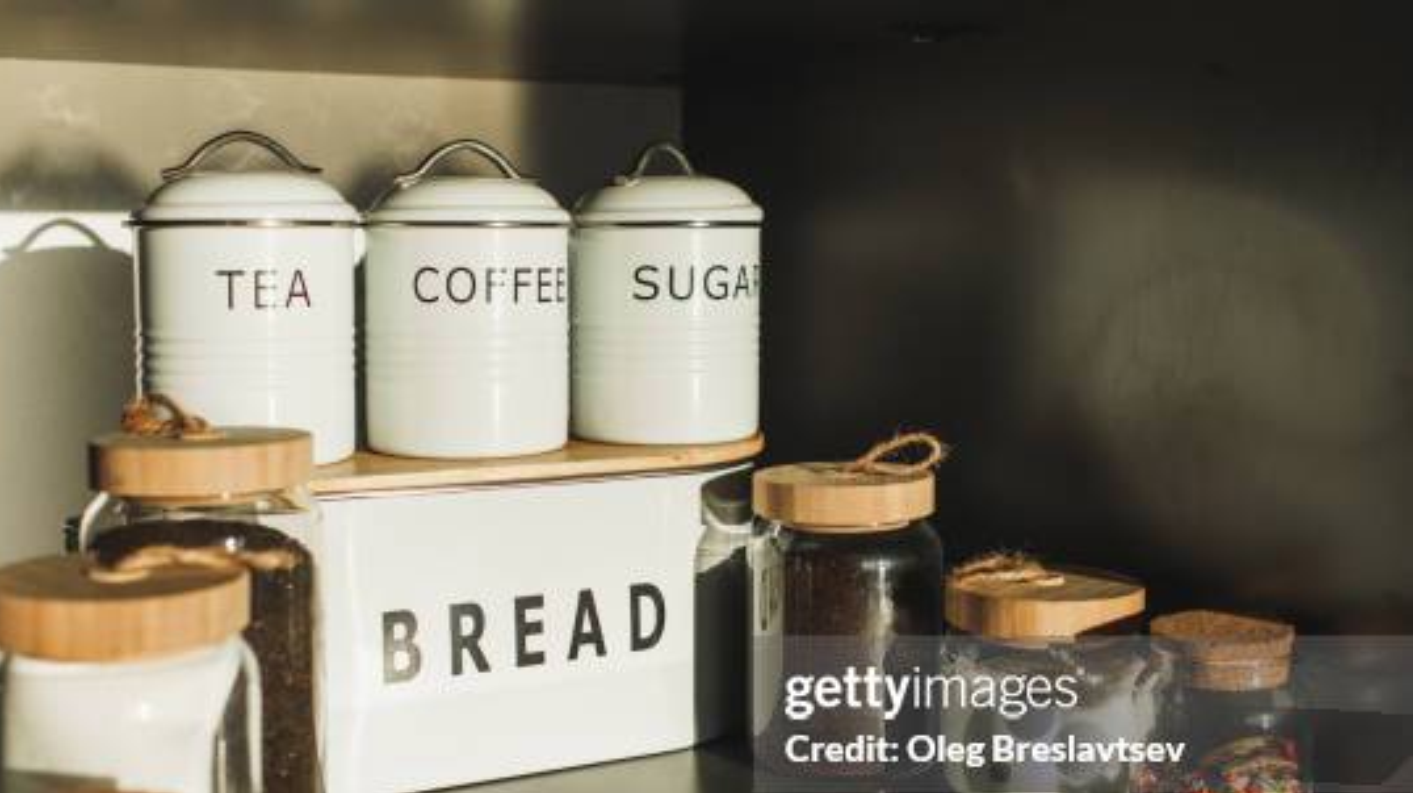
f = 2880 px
Seen from the camera, which is farther off, the glass jar with white powder at (124, 707) or the white bread box at (521, 613)? the white bread box
Camera-to-jar filled with dark grains at (279, 555) range? A rough figure will do. 121 cm
Report the depth value at the wooden jar lid at (111, 607). A rough figure will do. 106 cm
